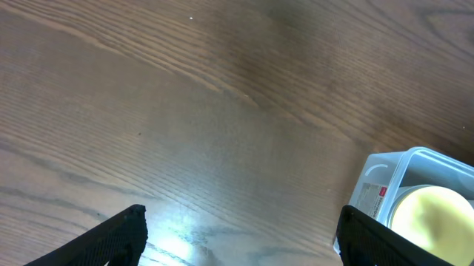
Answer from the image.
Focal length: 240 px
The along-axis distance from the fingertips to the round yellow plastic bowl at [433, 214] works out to 0.164m.
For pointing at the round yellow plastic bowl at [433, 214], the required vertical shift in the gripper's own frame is down.
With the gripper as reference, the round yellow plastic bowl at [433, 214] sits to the right.
